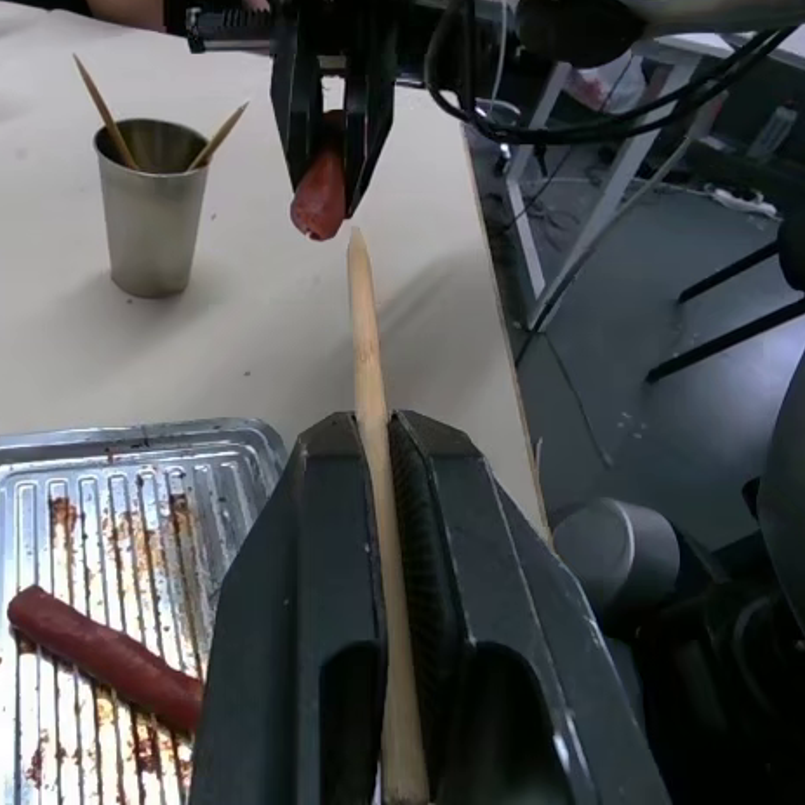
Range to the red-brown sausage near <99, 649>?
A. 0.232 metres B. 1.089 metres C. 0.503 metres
A.
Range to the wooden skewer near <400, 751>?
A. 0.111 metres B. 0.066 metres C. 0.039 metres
B.
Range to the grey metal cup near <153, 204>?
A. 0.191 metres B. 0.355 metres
B.
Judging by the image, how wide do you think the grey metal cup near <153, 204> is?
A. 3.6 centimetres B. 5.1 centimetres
B.
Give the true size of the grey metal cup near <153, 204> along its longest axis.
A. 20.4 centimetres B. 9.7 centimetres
B.
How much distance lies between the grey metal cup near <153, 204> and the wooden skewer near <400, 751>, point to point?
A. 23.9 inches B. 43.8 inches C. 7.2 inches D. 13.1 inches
D.
